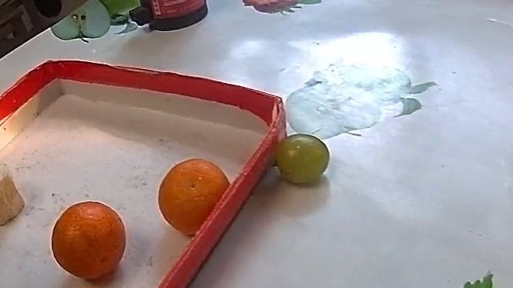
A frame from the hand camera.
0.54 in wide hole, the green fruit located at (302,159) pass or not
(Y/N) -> N
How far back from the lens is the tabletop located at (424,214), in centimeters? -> 22
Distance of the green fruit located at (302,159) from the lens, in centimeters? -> 24
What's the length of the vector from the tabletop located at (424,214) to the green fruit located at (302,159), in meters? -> 0.07
